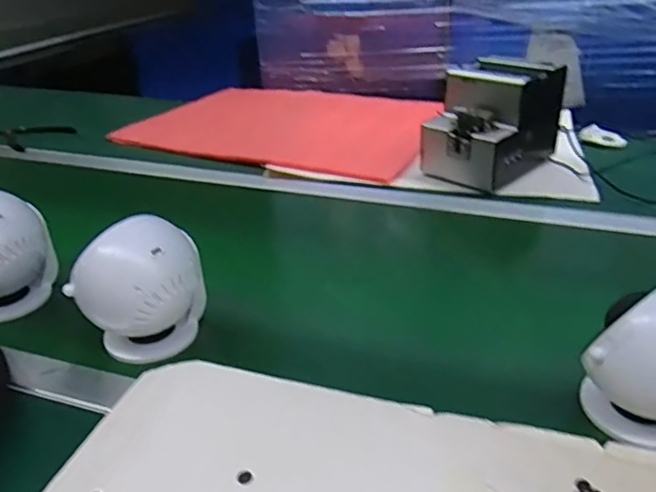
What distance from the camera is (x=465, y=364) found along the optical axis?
1435 mm

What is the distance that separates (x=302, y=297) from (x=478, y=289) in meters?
0.428

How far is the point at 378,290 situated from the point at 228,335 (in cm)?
39.1

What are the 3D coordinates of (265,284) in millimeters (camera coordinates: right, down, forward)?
(-153, 95, 1443)

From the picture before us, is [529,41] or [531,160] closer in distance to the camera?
[531,160]

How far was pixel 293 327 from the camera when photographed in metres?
1.473

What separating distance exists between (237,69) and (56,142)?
1.348 m

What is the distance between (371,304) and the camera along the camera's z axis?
4.795ft

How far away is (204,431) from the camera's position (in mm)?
442

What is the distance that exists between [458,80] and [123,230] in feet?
1.825

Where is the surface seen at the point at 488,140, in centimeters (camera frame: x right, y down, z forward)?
(21.6, -14.2, 78.9)

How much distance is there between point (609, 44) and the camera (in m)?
1.056

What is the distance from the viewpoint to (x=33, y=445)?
44.3 centimetres

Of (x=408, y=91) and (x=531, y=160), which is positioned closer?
(x=531, y=160)

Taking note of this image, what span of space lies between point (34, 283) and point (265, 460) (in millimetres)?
357

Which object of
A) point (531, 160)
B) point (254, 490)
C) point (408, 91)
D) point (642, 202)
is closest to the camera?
point (254, 490)

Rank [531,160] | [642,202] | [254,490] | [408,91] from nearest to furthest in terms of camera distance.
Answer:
[254,490] < [642,202] < [531,160] < [408,91]

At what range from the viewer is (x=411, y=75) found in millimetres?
1206

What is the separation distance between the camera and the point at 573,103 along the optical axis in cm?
111.9

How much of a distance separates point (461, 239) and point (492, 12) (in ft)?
1.646

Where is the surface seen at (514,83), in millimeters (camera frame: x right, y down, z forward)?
(252, -220, 791)

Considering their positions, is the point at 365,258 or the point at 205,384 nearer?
the point at 205,384

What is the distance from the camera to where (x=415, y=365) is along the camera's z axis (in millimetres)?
1466
